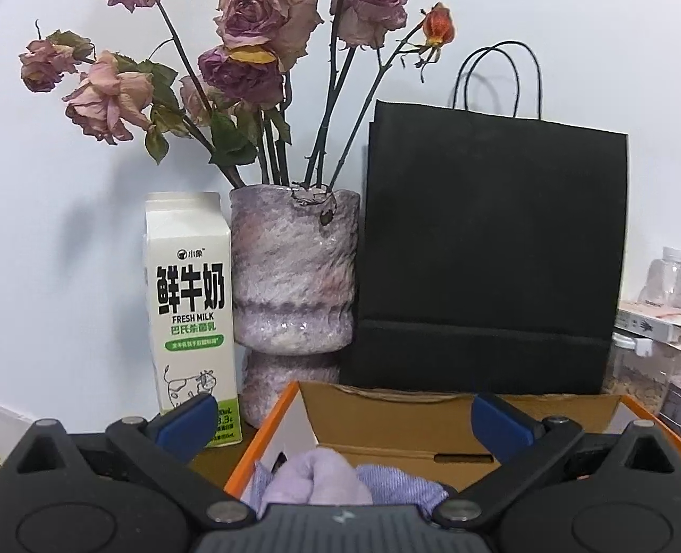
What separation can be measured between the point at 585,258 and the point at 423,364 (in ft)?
0.588

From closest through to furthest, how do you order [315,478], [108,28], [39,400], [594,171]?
[315,478] → [594,171] → [108,28] → [39,400]

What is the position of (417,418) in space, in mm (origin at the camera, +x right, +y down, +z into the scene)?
(68, 125, 330)

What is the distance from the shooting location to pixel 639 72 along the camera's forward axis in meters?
0.375

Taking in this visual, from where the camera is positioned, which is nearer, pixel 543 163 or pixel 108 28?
pixel 543 163

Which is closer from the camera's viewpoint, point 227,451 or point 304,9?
point 304,9

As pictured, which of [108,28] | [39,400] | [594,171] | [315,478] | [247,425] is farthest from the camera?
[39,400]

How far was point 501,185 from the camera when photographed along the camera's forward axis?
1.058 ft

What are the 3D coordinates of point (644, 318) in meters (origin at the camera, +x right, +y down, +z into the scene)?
(0.311, 0.038, 0.318)

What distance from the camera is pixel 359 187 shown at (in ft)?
1.424

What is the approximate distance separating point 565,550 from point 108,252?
57.0 cm

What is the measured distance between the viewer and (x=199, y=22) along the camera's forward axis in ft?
1.402

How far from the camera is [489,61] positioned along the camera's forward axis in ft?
1.323

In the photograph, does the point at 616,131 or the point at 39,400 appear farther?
the point at 39,400

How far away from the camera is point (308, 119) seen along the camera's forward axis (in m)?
0.435

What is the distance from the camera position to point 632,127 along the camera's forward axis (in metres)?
0.390

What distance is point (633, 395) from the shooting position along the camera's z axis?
1.066ft

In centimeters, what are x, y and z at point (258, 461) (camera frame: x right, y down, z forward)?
(-4.9, 11.0, 21.5)

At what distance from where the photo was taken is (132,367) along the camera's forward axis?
0.500 metres

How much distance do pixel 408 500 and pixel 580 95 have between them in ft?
1.591

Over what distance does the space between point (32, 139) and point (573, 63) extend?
31.41 inches

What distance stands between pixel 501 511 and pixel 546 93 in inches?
19.24

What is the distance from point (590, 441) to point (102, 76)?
0.325m
